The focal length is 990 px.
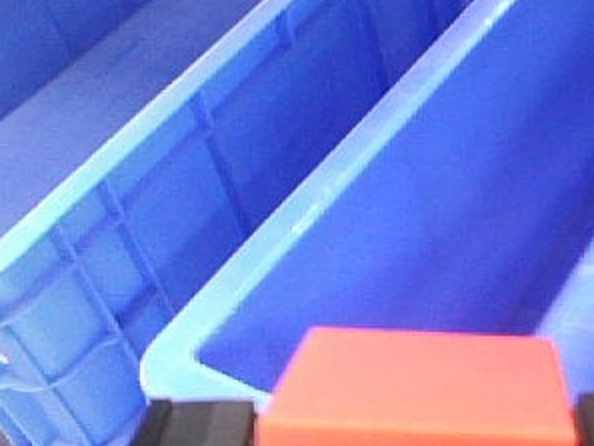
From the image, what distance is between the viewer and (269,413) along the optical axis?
0.347 feet

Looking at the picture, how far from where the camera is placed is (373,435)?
103 millimetres

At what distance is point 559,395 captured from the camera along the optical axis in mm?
110

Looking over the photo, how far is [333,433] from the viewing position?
103 millimetres

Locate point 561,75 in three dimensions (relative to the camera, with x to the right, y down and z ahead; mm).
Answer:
(138, -78, 504)

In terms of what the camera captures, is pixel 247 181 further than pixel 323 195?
Yes

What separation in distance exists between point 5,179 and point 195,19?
8.01 inches

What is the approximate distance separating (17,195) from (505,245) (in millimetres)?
345

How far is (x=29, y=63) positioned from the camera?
2.489 ft

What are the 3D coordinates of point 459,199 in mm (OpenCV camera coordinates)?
(75, -11, 455)

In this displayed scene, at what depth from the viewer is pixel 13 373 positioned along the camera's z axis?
455 millimetres

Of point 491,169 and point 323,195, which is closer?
point 323,195

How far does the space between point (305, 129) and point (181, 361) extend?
0.229 metres

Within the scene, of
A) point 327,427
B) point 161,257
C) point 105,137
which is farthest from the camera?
point 105,137

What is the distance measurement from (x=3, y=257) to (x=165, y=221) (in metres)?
0.087

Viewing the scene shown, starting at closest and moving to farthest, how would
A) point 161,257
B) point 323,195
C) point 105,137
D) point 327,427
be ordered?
point 327,427 → point 323,195 → point 161,257 → point 105,137

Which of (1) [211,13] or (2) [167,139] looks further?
(1) [211,13]

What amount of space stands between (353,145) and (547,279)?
0.185m

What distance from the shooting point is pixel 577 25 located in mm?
503

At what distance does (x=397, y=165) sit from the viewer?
403 mm

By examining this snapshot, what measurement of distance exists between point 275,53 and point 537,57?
0.130 meters

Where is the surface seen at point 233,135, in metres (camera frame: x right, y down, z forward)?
(-0.031, -0.043, 0.486)

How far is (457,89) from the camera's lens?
1.391ft
